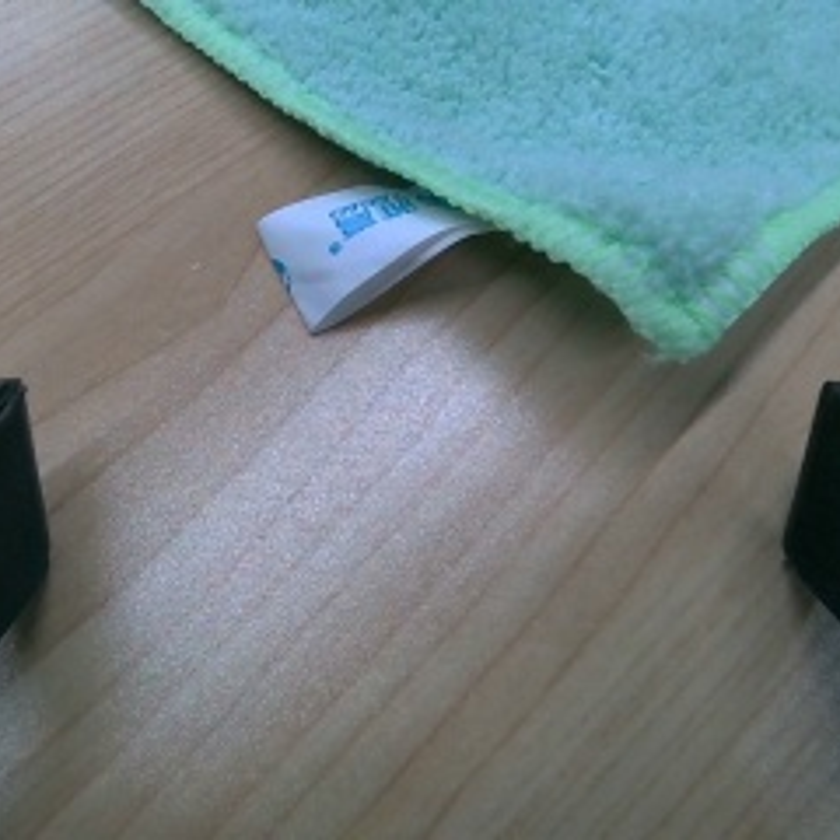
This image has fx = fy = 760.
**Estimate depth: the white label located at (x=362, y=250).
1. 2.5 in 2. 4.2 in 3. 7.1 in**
2

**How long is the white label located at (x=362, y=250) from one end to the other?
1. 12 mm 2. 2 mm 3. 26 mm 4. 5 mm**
3

